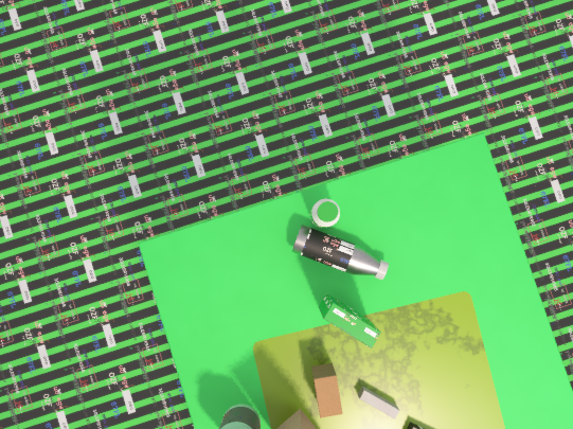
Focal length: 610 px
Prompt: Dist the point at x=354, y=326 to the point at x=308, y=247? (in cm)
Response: 16.0

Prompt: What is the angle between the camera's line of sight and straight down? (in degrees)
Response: 2

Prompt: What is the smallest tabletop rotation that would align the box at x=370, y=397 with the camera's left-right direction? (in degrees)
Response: 29

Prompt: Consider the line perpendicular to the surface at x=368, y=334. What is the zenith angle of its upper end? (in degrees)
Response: 1

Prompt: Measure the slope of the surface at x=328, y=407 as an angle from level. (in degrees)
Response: 0

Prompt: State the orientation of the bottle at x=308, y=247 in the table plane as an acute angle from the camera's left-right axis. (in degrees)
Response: 21

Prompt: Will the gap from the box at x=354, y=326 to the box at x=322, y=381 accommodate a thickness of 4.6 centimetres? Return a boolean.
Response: True

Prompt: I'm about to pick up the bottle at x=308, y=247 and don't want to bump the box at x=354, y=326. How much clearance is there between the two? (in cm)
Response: 4.3

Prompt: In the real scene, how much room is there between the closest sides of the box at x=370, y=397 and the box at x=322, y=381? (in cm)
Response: 3.2

